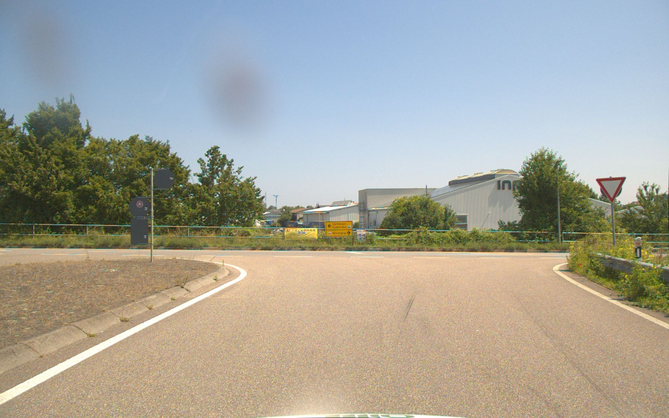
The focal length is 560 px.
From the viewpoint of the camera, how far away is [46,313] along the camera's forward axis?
763 centimetres

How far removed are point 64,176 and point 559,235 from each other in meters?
33.7

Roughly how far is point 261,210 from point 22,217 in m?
14.9

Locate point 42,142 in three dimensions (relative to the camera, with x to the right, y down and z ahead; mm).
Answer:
(-18235, -3708, 34473)

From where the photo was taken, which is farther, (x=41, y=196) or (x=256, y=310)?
(x=41, y=196)

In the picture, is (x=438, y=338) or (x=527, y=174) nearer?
(x=438, y=338)

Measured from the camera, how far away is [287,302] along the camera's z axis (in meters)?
9.80

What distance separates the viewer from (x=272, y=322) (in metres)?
7.84

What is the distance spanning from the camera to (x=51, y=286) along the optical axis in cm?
1020

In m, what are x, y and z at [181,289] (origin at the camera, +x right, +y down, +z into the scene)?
(-3.03, 1.52, 10.74)

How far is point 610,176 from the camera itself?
671 inches

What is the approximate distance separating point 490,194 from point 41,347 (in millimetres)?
72231

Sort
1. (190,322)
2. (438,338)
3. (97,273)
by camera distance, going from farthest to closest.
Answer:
(97,273)
(190,322)
(438,338)

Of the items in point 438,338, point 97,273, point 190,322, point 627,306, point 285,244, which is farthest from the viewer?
point 285,244

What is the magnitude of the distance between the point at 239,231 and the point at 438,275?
24397 millimetres

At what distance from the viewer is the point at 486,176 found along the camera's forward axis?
256ft

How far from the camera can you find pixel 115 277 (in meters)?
12.0

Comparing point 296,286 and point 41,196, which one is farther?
point 41,196

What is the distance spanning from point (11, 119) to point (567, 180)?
39.9m

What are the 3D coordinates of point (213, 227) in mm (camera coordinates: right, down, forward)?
(-8090, 1310, 35895)

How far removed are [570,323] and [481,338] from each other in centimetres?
180

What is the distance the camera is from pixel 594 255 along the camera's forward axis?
50.2 feet

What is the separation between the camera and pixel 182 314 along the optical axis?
27.9ft
